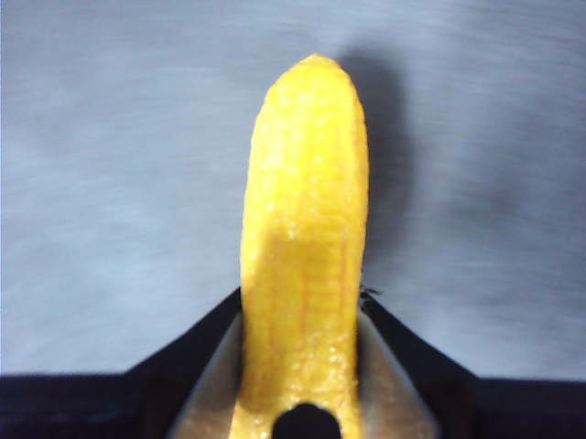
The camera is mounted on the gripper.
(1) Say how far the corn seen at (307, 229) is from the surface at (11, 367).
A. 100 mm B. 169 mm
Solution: B
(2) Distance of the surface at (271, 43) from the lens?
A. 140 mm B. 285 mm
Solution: A
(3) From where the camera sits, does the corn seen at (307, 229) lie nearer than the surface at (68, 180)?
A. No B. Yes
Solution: B
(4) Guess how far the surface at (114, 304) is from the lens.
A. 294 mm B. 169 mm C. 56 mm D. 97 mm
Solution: B
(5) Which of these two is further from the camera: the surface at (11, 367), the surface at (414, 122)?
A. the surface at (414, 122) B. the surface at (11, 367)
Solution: B
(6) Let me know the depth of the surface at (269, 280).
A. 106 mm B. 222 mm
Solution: A
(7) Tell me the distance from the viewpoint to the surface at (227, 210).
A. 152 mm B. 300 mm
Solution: A
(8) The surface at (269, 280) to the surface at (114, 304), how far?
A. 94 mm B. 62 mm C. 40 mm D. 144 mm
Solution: A
